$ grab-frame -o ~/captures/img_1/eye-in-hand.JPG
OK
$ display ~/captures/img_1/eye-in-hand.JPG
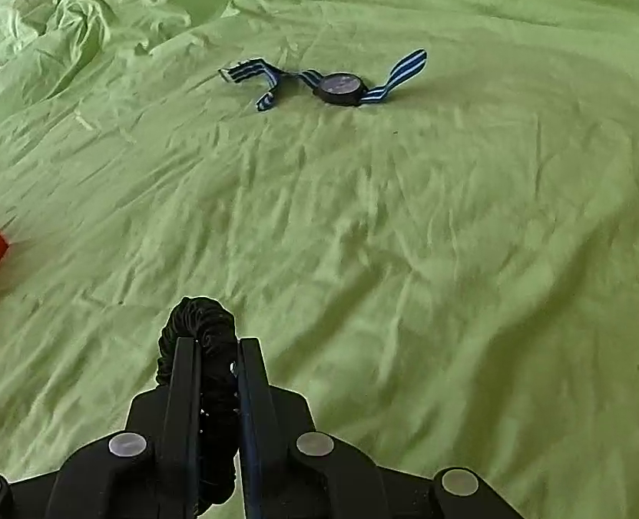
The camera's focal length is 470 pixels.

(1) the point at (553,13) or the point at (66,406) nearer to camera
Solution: The point at (66,406).
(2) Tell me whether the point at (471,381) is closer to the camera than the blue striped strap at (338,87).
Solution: Yes.
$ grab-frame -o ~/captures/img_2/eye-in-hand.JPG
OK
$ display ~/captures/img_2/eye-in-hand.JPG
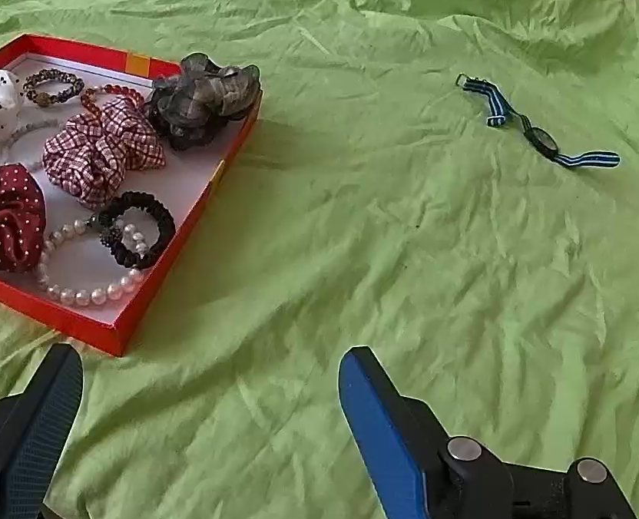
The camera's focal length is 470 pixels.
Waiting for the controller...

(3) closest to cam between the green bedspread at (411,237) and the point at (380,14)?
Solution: The green bedspread at (411,237).
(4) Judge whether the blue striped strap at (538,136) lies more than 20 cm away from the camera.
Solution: Yes.
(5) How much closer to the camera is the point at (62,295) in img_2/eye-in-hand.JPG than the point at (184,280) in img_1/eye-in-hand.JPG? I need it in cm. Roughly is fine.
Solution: 6 cm.
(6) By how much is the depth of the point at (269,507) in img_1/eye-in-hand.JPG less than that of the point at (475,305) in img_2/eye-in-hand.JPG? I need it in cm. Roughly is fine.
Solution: 25 cm.
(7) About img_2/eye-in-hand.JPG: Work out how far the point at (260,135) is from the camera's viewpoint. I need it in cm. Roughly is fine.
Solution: Approximately 39 cm.
